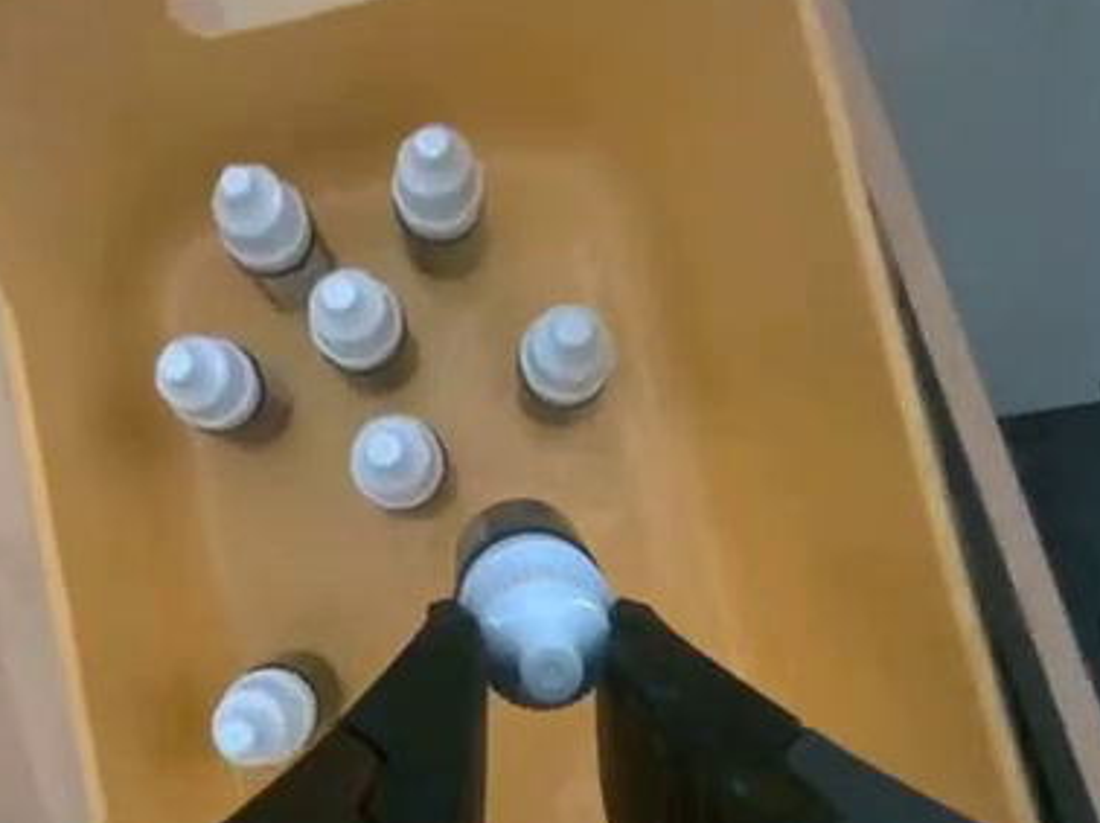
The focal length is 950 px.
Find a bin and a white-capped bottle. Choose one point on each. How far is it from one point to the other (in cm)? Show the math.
Bin: pixel (644, 103), depth ~ 17.9 cm
White-capped bottle: pixel (263, 219), depth ~ 17.4 cm
Offset across the image ~ 7.5 cm
Depth offset = 17.9 - 17.4 = 0.5 cm
Total distance = sqrt(offset across the image**2 + depth offset**2) = sqrt(7.5**2 + 0.5**2) = 7.5 cm
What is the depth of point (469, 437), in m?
0.21
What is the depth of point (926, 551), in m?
0.13
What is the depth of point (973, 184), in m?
1.01
